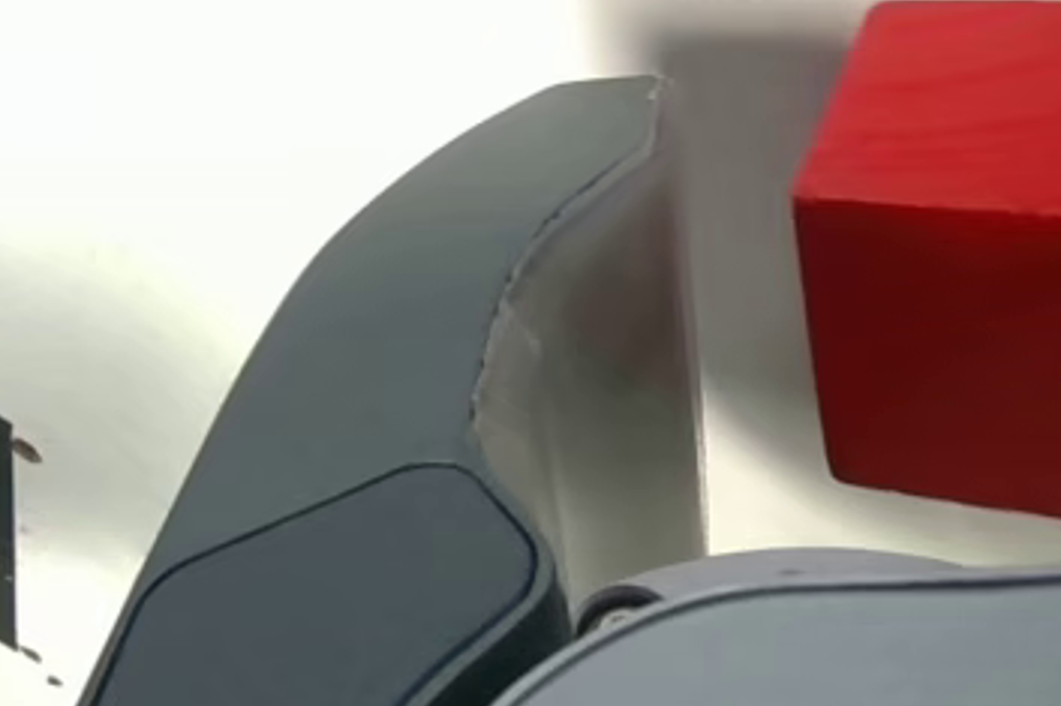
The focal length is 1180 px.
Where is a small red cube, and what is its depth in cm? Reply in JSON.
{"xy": [1032, 256], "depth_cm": 10.3}
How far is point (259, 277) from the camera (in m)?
0.213
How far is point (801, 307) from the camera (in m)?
0.171
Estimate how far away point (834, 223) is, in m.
0.108
